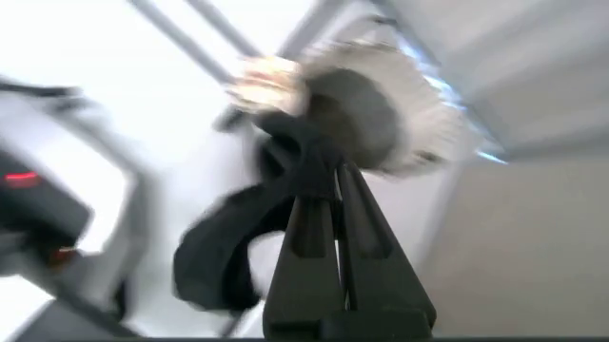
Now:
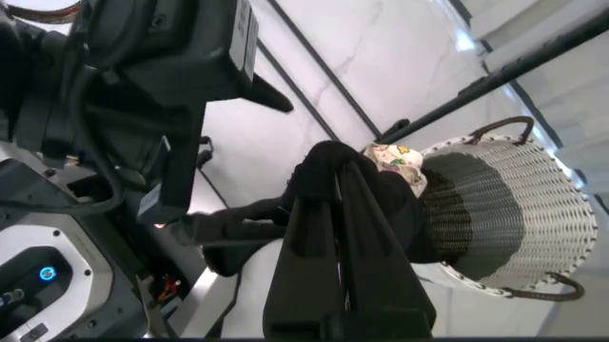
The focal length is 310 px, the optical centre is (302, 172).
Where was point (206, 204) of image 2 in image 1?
[80, 155]
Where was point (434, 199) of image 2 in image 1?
[330, 123]
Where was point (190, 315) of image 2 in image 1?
[88, 272]
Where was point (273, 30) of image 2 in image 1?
out of view
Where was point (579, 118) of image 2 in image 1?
[443, 35]
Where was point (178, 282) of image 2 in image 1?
[70, 248]
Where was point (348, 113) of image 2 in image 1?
[234, 51]
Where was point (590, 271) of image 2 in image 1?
[465, 165]
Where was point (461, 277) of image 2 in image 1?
hidden
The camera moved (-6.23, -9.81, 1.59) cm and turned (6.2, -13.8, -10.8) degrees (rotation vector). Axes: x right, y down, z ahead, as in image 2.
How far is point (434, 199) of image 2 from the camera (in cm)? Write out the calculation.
Same point in image 1: (330, 123)
Lens distortion: small
Corrected for the turn = (330, 123) rotated by (-6.2, 13.8, 10.8) degrees = (413, 169)
Shift in y = 169 - 199 = -30 px
Pixels from centre = 169 - 172 = -3 px
Depth = (focal length × move down - pixels from centre × move ahead) / shift = (310 × (-9.81) - (-3) × 1.59) / (-30) = (-3041.1 - (-4.77)) / (-30) = -3036.33 / (-30) = 101.2 cm
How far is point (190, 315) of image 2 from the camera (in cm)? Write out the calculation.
Same point in image 1: (88, 272)
Lens distortion: small
Corrected for the turn = (88, 272) rotated by (-6.2, 13.8, 10.8) degrees = (163, 263)
Shift in y = 263 - 315 = -52 px
Pixels from centre = 263 - 172 = 91 px
Depth = (focal length × move down - pixels from centre × move ahead) / shift = (310 × (-9.81) - 91 × 1.59) / (-52) = (-3041.1 - 144.69) / (-52) = -3185.79 / (-52) = 61.3 cm
